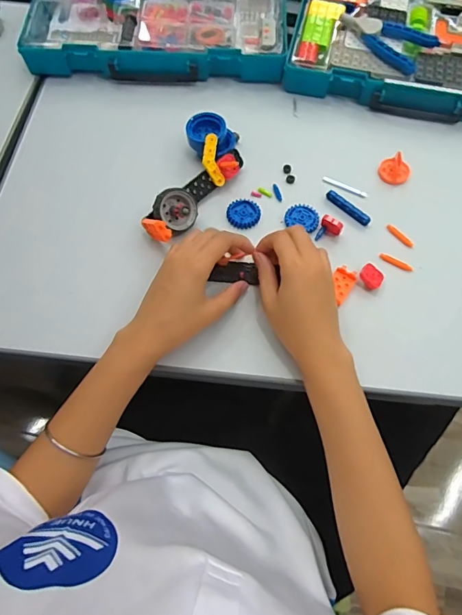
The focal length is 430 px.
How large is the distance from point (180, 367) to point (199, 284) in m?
0.090

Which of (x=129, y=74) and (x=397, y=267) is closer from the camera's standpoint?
(x=397, y=267)

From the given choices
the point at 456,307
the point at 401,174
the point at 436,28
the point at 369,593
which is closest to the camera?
the point at 369,593

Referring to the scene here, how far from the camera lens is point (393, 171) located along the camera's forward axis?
53.2 cm

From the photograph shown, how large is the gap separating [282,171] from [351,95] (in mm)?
159

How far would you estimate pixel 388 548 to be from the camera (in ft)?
1.210

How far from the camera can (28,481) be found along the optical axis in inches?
15.76

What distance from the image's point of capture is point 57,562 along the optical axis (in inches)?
9.56

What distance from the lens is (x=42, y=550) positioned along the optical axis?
9.87 inches

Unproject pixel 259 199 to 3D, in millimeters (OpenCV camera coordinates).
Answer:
(35, -132, 522)

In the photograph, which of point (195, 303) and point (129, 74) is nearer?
point (195, 303)

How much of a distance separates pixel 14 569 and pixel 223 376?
0.247m

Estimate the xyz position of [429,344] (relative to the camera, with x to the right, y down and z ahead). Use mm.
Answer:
(219, 40, 470)

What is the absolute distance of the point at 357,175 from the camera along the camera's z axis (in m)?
0.539

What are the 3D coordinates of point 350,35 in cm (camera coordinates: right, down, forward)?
(16.2, -36.9, 57.8)

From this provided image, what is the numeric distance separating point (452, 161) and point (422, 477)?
76.6 centimetres

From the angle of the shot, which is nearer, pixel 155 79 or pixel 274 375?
pixel 274 375

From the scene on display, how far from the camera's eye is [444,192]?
51.9 cm

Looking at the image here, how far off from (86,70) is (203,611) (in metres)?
0.656

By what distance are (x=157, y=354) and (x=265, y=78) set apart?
0.427m

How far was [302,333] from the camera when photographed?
406 millimetres

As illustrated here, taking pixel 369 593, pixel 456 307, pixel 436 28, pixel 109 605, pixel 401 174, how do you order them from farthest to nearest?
pixel 436 28
pixel 401 174
pixel 456 307
pixel 369 593
pixel 109 605

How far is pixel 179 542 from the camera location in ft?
1.005
